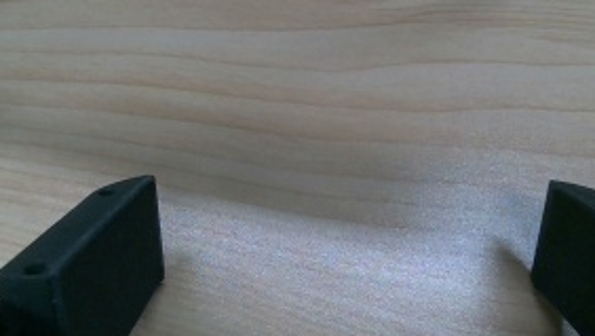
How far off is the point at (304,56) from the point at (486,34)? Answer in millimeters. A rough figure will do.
~70 mm

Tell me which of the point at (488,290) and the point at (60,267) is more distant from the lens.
the point at (488,290)

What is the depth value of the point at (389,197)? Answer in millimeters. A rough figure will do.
~147 mm

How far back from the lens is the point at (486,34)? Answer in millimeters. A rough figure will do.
~173 mm

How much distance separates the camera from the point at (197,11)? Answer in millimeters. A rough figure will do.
~188 mm

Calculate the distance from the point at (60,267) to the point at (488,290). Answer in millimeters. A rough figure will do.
~112 mm

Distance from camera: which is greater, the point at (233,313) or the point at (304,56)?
the point at (304,56)

